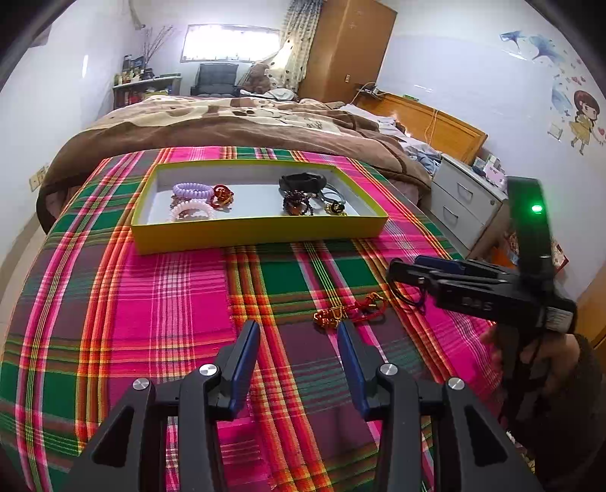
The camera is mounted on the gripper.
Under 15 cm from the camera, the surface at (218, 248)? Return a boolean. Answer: false
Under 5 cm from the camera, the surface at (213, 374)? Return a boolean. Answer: false
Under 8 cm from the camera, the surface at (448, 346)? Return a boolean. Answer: false
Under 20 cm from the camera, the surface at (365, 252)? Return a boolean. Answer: false
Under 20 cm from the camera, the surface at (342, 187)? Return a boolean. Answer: false
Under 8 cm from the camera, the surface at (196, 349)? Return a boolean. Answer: false
